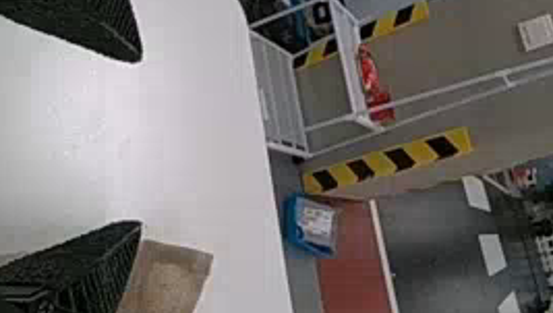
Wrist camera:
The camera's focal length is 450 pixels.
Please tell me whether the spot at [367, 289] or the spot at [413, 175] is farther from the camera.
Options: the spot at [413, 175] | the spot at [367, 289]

the spot at [367, 289]

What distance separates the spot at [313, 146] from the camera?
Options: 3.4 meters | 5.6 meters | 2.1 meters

2.1 meters

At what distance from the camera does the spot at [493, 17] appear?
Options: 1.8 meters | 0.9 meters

1.8 meters

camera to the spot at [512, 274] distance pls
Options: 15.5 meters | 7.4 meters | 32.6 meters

7.4 meters

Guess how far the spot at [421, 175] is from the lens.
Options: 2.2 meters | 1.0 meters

2.2 meters

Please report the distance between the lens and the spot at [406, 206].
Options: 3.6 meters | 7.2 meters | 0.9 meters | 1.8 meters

3.6 meters

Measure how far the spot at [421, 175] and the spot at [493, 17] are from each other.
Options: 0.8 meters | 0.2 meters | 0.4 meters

0.8 meters

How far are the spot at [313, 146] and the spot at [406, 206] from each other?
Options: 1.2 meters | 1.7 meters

1.7 meters

